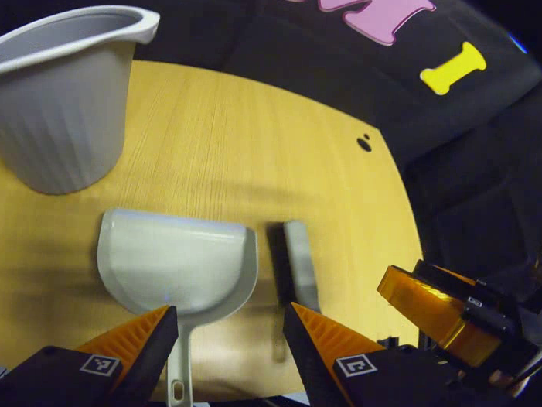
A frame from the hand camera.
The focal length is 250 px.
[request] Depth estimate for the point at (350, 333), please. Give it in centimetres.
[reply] Around 10.0 centimetres.
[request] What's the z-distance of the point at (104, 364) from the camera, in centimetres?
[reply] Around 5.5 centimetres.
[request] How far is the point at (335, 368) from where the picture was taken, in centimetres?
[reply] Around 7.1 centimetres.
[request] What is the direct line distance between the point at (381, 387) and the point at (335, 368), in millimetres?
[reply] Around 22 millimetres.
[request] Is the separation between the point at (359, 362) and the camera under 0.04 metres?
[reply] No.
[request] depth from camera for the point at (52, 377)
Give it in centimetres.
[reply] Around 3.7 centimetres.
